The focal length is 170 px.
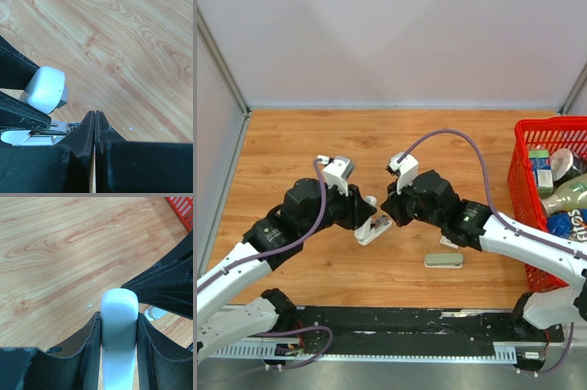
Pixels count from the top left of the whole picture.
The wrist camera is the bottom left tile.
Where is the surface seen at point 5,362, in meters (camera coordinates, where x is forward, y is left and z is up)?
(0.035, 0.017, -0.013)

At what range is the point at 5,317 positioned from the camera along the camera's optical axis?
32.9cm

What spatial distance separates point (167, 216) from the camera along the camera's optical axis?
484 mm

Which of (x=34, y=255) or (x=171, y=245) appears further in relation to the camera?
(x=171, y=245)

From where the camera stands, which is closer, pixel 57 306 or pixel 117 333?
pixel 117 333

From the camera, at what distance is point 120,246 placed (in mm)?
421

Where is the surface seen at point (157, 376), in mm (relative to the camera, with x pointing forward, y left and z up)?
(59, -22, -30)

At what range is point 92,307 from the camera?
1.208 ft

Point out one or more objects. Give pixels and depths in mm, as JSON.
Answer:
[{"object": "white plastic stapler", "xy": [119, 302], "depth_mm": 119}]

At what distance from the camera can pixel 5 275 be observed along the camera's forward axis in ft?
1.138

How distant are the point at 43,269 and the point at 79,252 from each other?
8.6cm

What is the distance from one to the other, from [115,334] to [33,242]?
1.030ft

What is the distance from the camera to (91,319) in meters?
0.124

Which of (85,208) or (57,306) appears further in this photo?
(85,208)

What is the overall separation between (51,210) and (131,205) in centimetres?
21.0

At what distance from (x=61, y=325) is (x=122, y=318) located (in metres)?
0.244

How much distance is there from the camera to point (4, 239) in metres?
0.363

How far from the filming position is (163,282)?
13.2cm
